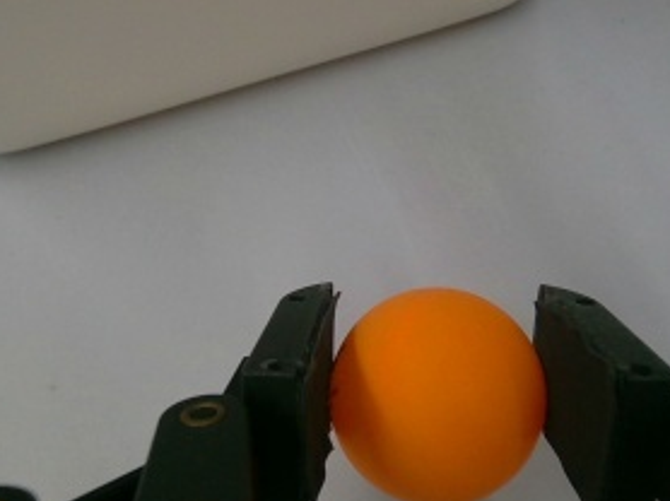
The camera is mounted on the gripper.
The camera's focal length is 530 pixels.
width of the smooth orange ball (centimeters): 3.6
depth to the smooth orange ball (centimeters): 8.1
